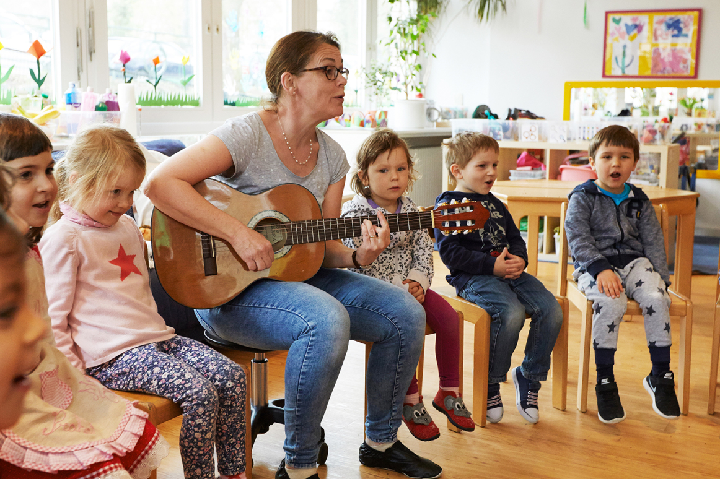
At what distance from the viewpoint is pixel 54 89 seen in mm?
3403

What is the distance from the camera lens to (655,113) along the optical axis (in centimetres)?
608

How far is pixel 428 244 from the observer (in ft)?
7.42

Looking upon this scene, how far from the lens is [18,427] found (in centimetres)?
111

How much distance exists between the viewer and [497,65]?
21.2 feet

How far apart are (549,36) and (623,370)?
4.21 meters

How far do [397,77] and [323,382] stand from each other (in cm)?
490

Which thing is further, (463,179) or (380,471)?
(463,179)

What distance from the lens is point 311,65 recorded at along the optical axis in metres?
1.84

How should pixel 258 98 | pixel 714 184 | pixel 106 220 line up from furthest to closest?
pixel 714 184
pixel 258 98
pixel 106 220

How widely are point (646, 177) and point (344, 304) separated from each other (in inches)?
121

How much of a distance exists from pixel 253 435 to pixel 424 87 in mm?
5131

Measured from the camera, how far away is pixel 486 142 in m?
2.31

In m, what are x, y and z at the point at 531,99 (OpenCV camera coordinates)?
(1.51, -1.24, 6.40)

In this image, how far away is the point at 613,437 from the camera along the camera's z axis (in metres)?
2.18

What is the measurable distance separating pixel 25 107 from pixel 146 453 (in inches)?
88.7

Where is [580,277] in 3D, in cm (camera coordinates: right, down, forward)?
(74, 13, 246)

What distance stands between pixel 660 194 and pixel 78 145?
2606 mm

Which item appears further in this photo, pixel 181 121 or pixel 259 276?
pixel 181 121

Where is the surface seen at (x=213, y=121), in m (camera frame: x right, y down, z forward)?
(-0.88, -0.71, 4.33)

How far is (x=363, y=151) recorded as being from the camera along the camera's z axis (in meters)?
2.20

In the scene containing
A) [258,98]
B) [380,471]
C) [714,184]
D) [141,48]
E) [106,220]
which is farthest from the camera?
[714,184]

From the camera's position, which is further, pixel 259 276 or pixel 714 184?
pixel 714 184
